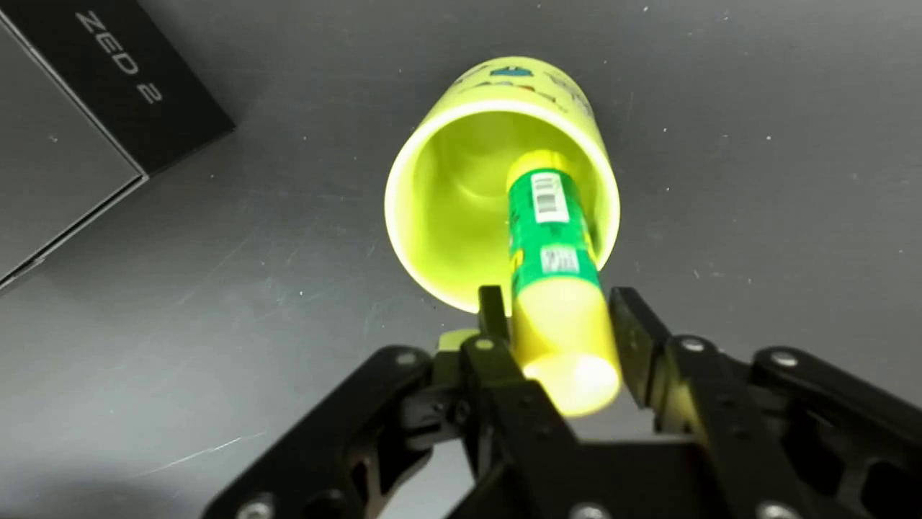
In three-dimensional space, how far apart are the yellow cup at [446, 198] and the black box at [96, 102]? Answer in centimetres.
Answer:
15.7 cm
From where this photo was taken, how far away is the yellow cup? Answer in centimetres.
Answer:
26.4 cm
